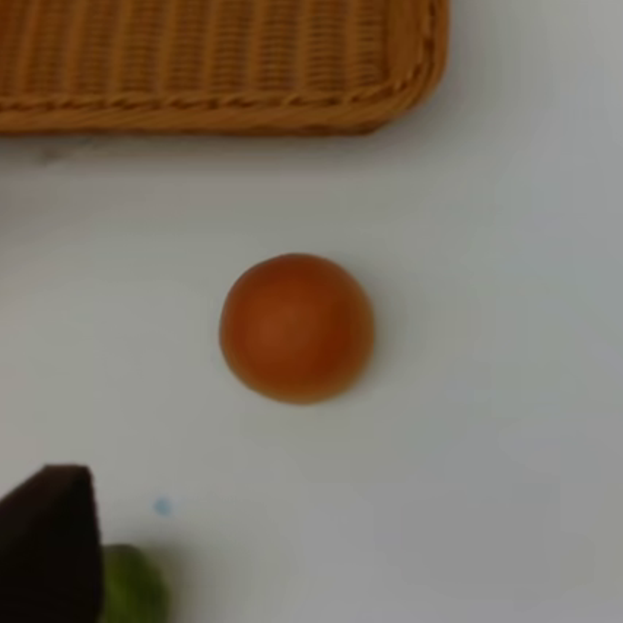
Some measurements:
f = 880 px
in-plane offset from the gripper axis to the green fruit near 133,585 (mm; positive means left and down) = 96, 167
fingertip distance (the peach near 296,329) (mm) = 240
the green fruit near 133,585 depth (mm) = 344
